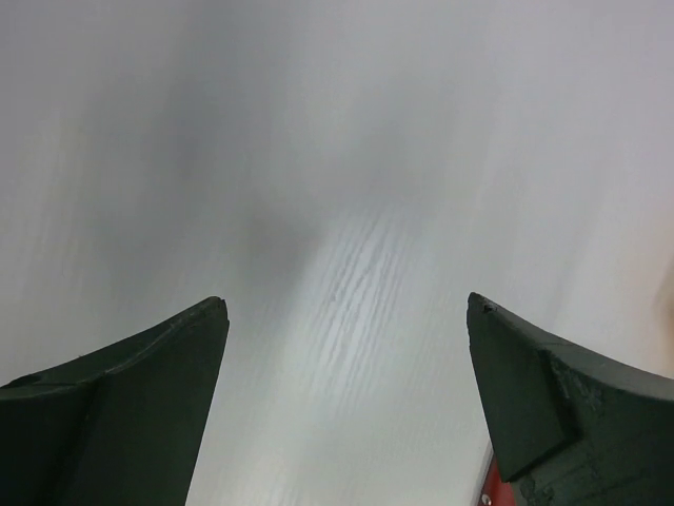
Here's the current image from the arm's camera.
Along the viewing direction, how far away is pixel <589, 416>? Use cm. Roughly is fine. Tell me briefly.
From where the picture was taken, pixel <589, 416> is about 7 centimetres away.
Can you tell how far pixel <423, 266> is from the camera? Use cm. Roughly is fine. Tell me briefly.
The depth of pixel <423, 266> is 23 centimetres.
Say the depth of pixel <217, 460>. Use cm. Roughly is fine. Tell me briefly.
Relative to the camera, pixel <217, 460> sits at a depth of 21 centimetres.
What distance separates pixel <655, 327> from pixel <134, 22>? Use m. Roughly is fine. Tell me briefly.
Straight-line distance, pixel <655, 327> to pixel <134, 22>: 0.38 metres.
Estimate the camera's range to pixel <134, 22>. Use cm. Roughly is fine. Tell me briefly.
Looking through the camera, pixel <134, 22> is about 17 centimetres away.
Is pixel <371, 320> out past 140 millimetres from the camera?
yes
